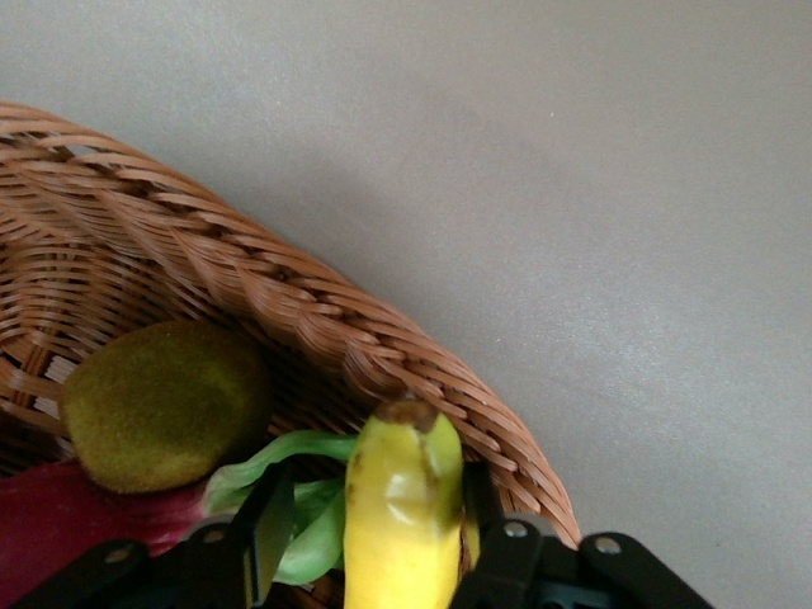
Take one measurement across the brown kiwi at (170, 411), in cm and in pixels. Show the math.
Physical size ~ 5.7 cm
Edge pixels: (139, 330), (198, 480)
Size in pixels = sqrt((198 - 139)**2 + (480 - 330)**2) = 161 px
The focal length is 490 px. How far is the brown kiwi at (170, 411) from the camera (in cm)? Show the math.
Distance = focal length * physical size / size in pixels = 490 * 5.7 / 161 = 17.3 cm
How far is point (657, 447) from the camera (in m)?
0.215
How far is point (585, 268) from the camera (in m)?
0.211
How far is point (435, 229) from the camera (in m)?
0.212
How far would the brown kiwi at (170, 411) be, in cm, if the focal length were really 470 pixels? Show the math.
Distance = focal length * physical size / size in pixels = 470 * 5.7 / 161 = 16.6 cm
